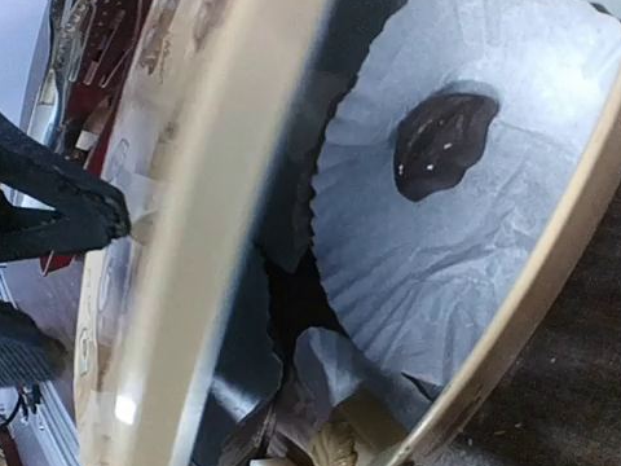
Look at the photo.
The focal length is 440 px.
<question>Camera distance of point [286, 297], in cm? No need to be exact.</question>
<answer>14</answer>
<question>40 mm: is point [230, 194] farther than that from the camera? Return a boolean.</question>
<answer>true</answer>
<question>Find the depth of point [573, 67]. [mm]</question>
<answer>81</answer>
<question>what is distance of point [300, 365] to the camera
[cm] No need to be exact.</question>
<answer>13</answer>
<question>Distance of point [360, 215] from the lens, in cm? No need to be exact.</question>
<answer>12</answer>
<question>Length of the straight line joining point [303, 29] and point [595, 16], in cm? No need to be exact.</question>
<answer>6</answer>
